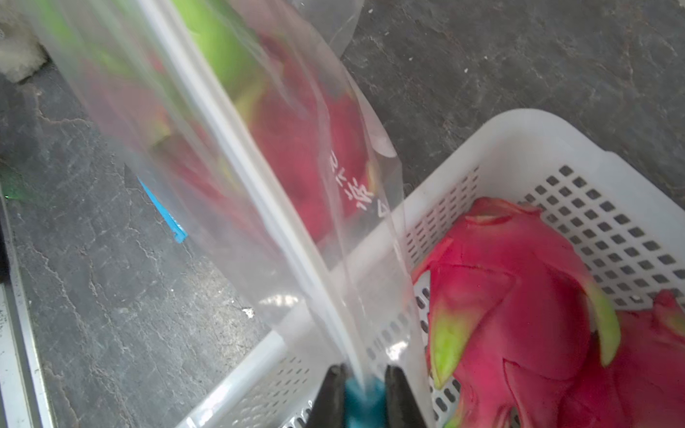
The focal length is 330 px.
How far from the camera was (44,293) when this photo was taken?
348 millimetres

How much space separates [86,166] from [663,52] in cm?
59.4

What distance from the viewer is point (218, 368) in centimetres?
30.4

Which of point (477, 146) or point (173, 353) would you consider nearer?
point (477, 146)

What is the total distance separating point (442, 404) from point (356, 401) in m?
0.209

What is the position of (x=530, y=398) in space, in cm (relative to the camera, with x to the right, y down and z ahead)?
(9.5, 8.6, 16.2)

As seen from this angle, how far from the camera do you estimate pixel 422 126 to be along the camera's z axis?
31.1cm

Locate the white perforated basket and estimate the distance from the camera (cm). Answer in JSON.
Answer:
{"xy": [527, 119], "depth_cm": 19.0}

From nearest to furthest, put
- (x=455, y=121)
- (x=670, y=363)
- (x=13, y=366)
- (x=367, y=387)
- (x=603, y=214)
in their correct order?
(x=367, y=387) < (x=670, y=363) < (x=603, y=214) < (x=455, y=121) < (x=13, y=366)

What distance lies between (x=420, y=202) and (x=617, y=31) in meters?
0.300

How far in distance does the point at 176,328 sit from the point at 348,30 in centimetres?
32.4

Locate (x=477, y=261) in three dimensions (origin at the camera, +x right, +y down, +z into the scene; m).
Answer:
(0.078, 0.025, 0.181)

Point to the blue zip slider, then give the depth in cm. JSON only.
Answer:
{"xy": [364, 407], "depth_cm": 8.6}

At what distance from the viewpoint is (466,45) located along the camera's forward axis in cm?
31.8

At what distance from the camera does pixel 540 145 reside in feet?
0.630

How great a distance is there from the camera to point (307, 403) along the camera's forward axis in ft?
0.899

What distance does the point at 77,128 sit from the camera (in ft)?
1.246

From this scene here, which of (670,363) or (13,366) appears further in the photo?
(13,366)

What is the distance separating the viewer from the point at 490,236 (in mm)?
190
